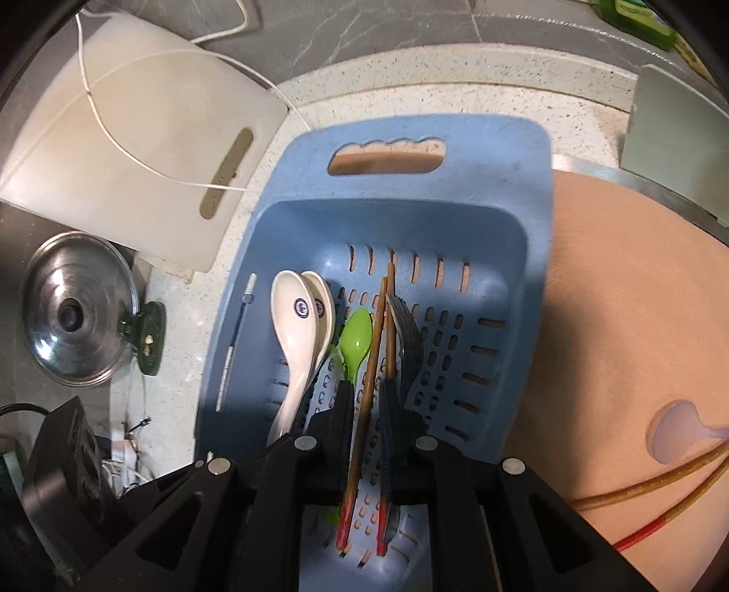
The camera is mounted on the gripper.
- Which of the point at (143, 322) and the point at (205, 253) is the camera farther from?
- the point at (143, 322)
- For the point at (171, 237) and the point at (219, 316), whose distance to the camera is larger?
- the point at (171, 237)
- Find the blue slotted basket and give the pixel.
- (524, 255)
- Tell me the distance from the viewpoint to the green plastic spoon @ (356, 339).
- 20.0 cm
- Identify whichever of the chopstick @ (365, 401) and the point at (511, 487) lies farther from the camera.
- the chopstick @ (365, 401)
